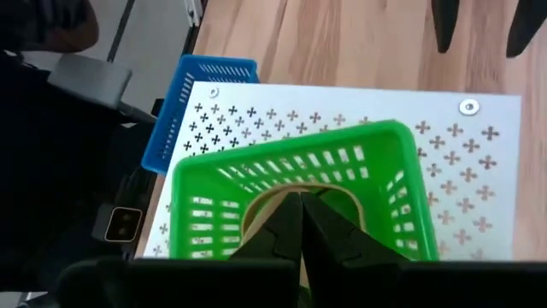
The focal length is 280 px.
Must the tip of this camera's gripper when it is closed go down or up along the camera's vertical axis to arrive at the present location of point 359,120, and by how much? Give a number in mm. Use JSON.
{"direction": "up", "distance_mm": 41}

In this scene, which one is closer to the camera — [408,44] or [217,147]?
[217,147]

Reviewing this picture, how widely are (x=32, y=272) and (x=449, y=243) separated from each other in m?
0.86

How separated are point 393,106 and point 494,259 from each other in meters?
0.09

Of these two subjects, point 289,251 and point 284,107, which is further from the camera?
point 284,107

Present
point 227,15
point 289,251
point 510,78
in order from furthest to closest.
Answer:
point 227,15 → point 510,78 → point 289,251

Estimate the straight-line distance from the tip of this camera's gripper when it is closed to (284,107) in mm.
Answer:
100

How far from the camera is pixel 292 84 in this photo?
35.5cm

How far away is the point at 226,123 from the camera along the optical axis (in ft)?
0.69

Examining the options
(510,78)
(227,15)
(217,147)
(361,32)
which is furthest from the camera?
(227,15)

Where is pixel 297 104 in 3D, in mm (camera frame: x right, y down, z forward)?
(16, -35, 192)

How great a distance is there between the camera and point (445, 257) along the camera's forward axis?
5.49 inches

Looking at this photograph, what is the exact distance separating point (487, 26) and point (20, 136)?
80.4 centimetres

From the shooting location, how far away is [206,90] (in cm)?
22.3

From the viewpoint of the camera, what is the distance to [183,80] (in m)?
0.36

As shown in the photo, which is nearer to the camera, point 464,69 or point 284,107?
point 284,107

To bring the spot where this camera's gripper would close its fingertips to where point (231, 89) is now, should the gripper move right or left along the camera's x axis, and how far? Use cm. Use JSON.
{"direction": "left", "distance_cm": 4.3}

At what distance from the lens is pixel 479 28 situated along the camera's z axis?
0.951 feet

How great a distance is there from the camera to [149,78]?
1685 millimetres

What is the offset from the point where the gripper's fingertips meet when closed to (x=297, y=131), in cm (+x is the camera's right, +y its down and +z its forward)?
(0.6, -3.5, 7.8)

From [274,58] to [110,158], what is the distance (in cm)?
51.8

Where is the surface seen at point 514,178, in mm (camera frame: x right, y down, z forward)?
(120, 11, 137)

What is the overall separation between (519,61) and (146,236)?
47.0 centimetres

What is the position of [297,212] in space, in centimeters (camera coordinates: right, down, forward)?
(0.7, 1.7, 8.4)

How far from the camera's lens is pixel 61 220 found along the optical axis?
0.65 meters

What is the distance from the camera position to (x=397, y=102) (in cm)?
16.8

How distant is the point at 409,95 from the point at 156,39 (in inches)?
76.04
